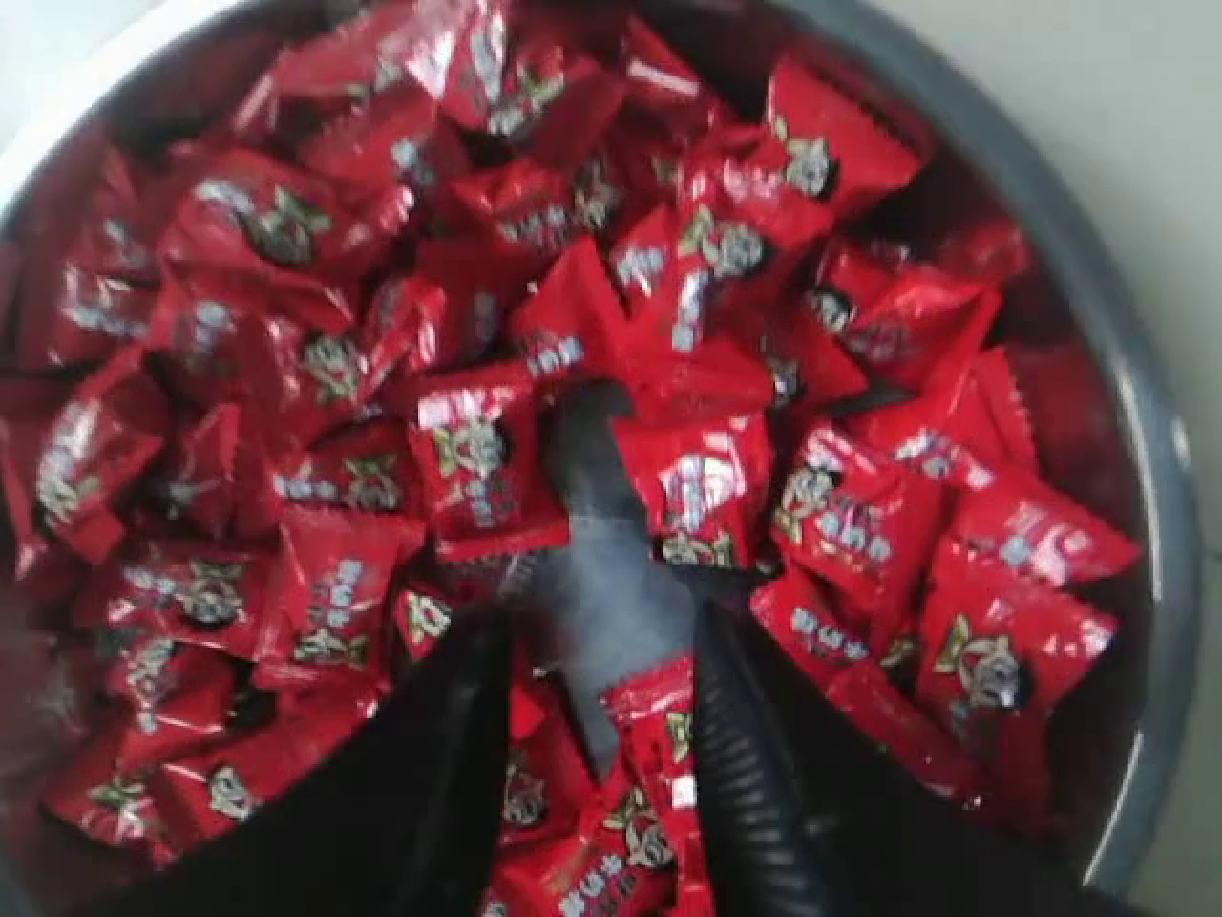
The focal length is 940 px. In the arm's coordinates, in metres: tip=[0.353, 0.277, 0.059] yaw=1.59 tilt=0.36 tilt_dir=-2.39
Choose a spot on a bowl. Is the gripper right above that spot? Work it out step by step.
Bowl: pixel (1110, 430)
Going straight down, the gripper lands at: (676, 560)
Error right in the picture ≈ 0.068 m
Error up in the picture ≈ 0.029 m
Picture right, in the arm's axes = (cos(yaw), sin(yaw)) = (cos(1.59), sin(1.59)) = (-0.019, 1.000)
Picture up, in the arm's axes = (-sin(yaw), cos(yaw)) = (-1.000, -0.019)
Move = error right * picture right + error up * picture up = 0.068 * (-0.019, 1.000) + 0.029 * (-1.000, -0.019) = (-0.030, 0.067) m
Target = tip + move = (0.353, 0.277) + (-0.030, 0.067) = (0.323, 0.344) m
Distance to move = sqrt((-0.030)^2 + 0.067^2) = 0.073 m
Lined up (within 0.02 m)? 0.073 >= 0.02, so no
